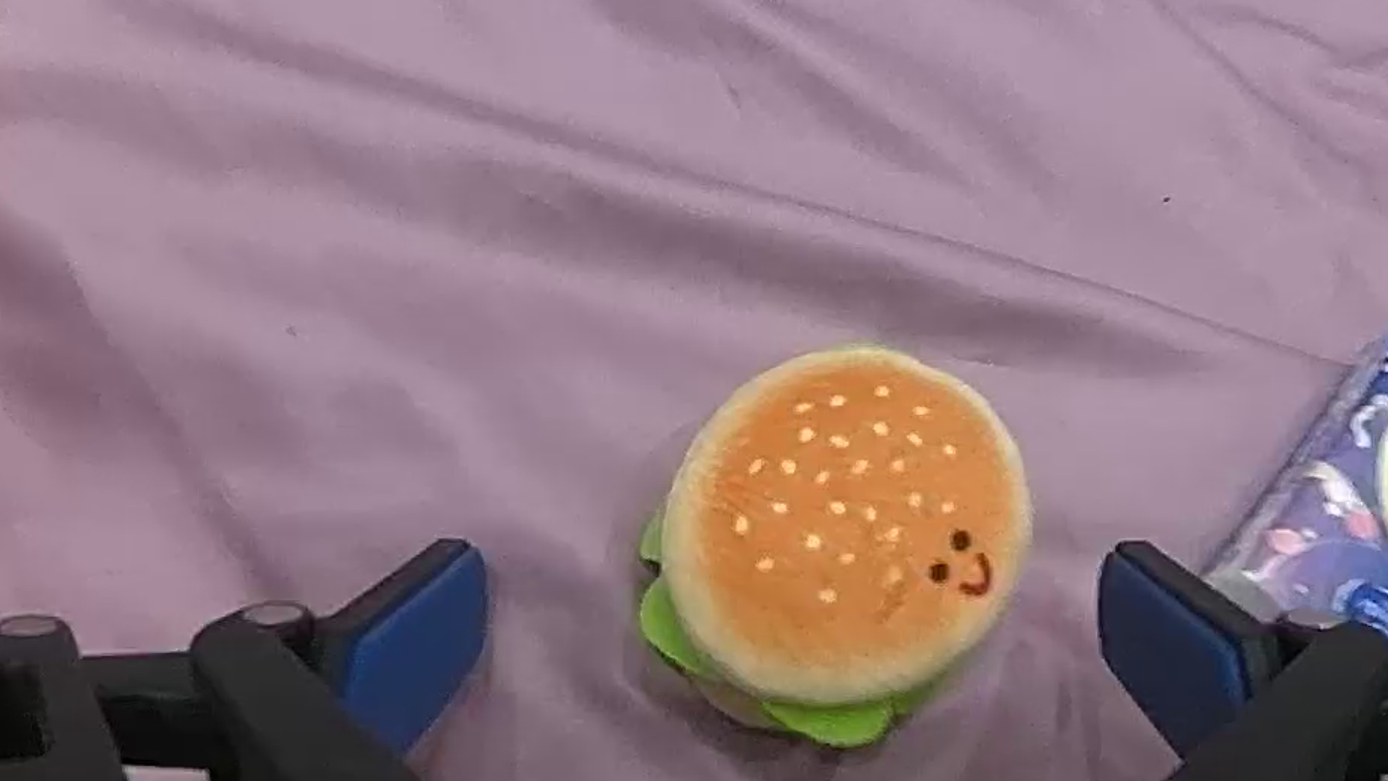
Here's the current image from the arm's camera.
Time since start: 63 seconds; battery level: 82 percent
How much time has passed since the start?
63 seconds
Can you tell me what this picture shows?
A plush hamburger with a smiling face sits on a purplish-pink cloth between the two fingers of a gripper.
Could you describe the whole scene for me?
A soft toy hamburger with a little smiling face and green lettuce lies on a wrinkled mauve cloth. The two fingers of a black gripper reach in from the lower left and lower right. At the right edge, part of a shiny, colourful patterned item in blue and purple can be seen.
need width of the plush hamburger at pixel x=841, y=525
0.044 m
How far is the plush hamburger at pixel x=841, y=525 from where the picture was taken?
0.137 m
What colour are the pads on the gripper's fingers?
Dark blue
